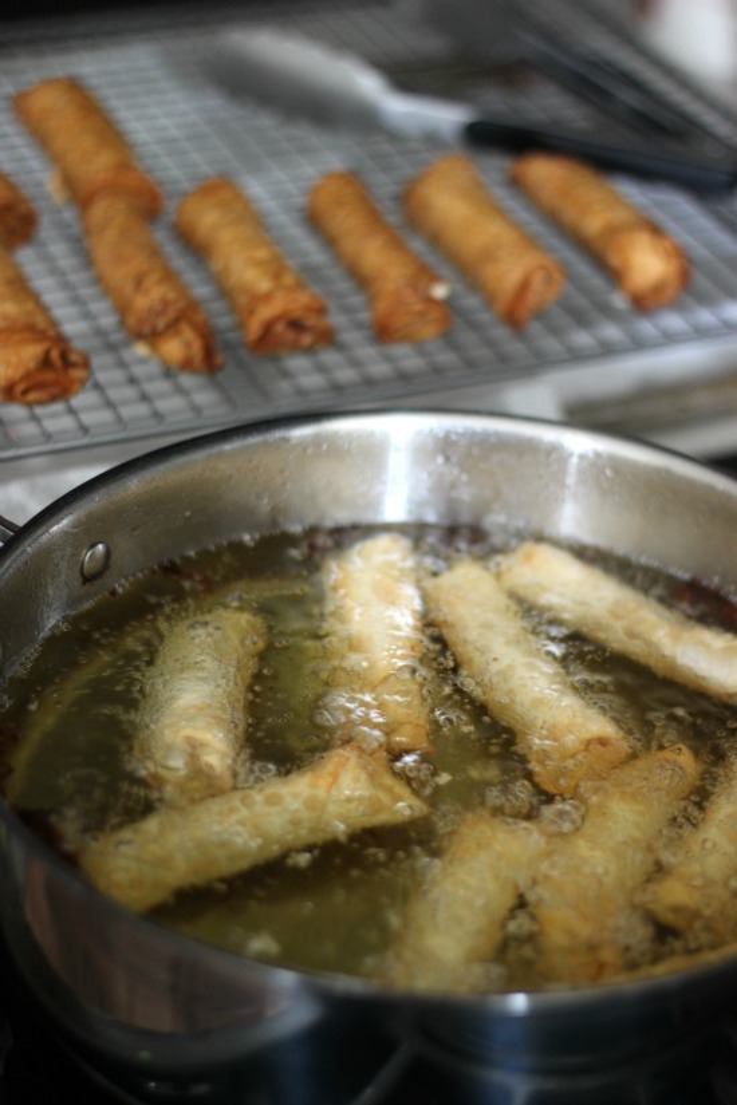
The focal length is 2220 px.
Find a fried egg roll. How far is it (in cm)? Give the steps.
Pixel: (247, 828)
Edges: (89, 876), (402, 782)
Size in the image = √((402 - 89)² + (876 - 782)²) = 327 px
Physical size ≈ 11.0 cm
Distance = focal length · physical size / size in the image = 2220 · 11.0 / 327 = 74.7 cm
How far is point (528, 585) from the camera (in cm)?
88.1
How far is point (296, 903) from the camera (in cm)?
72.9
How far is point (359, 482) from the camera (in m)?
0.905
